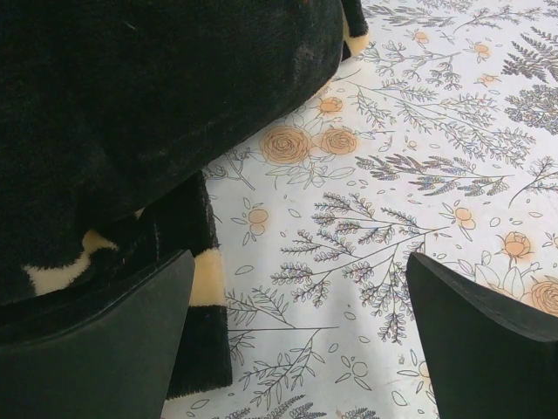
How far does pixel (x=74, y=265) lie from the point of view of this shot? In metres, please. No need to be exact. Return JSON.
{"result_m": 0.17}
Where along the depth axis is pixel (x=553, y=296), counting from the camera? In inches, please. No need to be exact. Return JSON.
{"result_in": 8}
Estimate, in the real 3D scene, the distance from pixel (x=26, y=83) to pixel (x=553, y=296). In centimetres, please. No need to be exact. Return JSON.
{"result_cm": 28}
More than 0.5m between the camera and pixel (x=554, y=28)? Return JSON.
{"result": false}
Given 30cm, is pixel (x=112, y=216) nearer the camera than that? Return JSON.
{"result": true}
